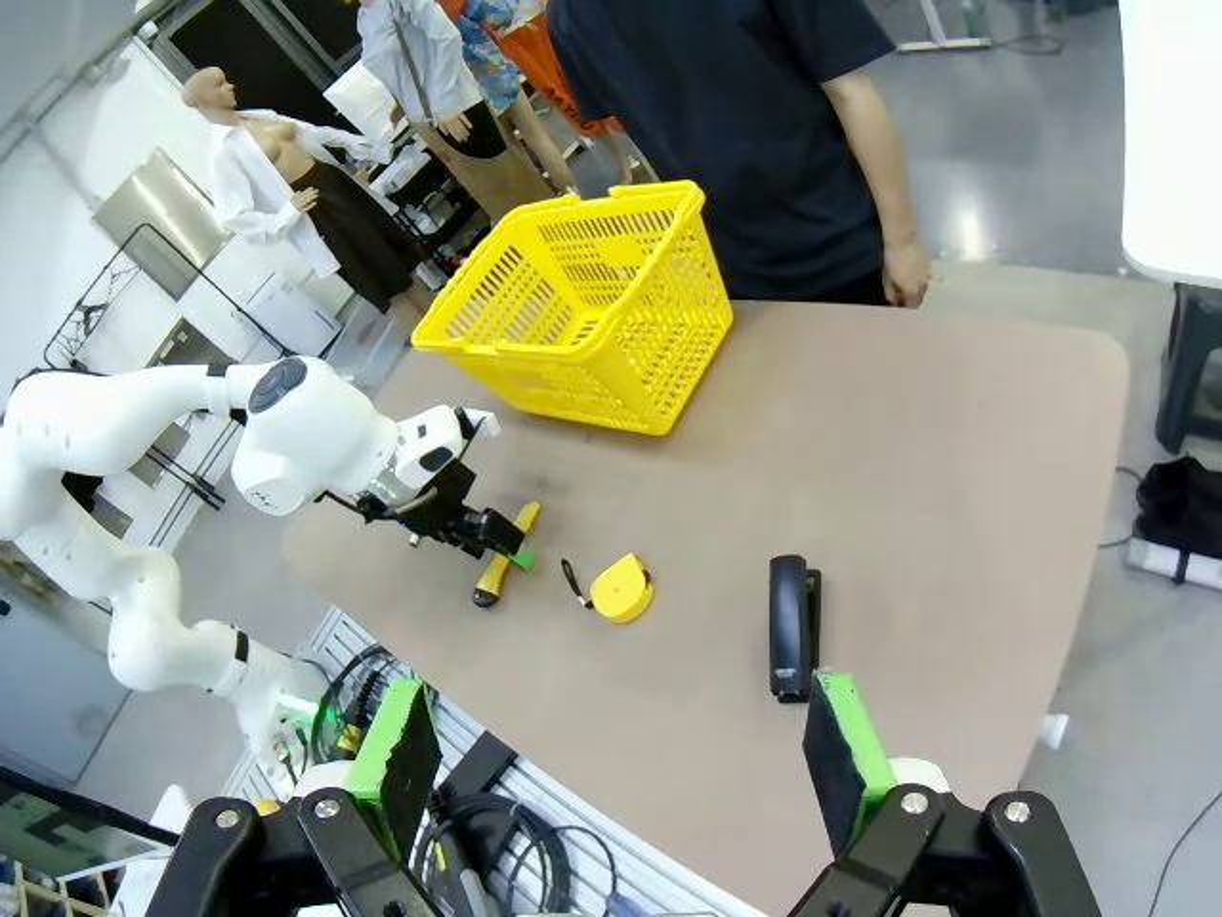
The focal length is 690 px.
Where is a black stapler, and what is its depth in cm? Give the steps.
Location: (793, 623)
Endpoints: (795, 554), (795, 702)
Span in pixels = 702 - 554 = 148 px
Physical span ≈ 11.9 cm
Depth = focal length * physical span / span in pixels = 690 * 11.9 / 148 = 55.5 cm
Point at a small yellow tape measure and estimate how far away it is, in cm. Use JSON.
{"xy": [619, 587], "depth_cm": 67.2}
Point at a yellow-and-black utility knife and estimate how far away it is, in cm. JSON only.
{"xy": [501, 564], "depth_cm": 79.4}
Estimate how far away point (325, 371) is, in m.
0.591
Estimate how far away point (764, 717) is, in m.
0.539
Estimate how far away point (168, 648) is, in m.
0.816
